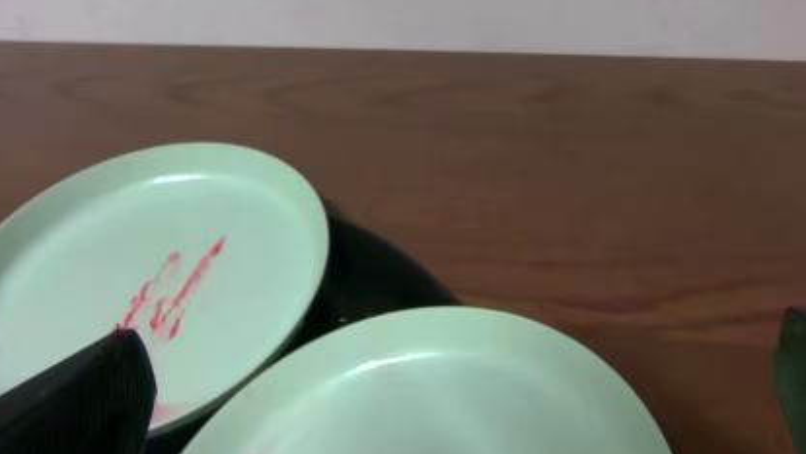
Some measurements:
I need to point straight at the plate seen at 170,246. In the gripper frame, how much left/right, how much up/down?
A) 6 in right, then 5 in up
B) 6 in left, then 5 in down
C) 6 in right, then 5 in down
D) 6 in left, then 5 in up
B) 6 in left, then 5 in down
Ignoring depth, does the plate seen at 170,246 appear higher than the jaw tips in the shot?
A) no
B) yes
B) yes
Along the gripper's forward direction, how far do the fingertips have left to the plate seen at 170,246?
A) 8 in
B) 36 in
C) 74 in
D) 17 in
A) 8 in
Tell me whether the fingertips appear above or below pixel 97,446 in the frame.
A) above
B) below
A) above
